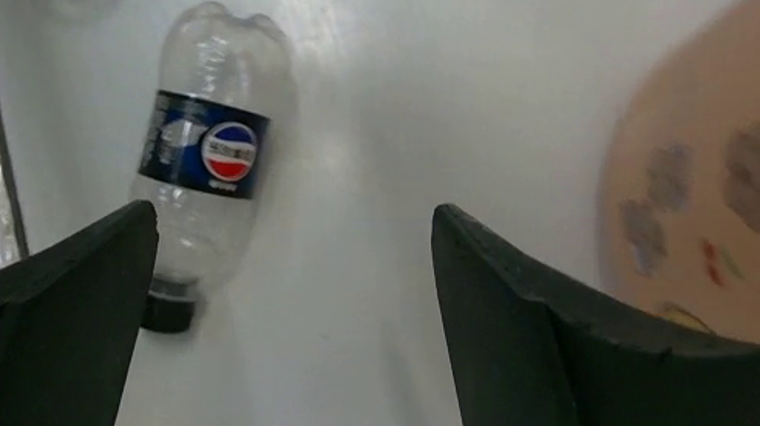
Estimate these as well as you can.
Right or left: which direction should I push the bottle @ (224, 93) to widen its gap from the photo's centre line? left
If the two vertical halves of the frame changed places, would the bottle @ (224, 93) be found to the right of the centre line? yes
